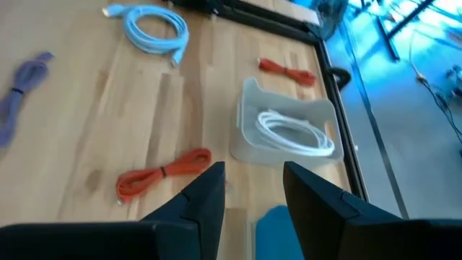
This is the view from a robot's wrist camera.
gap fingertips the white bin at (250,150) (cm): 26.9
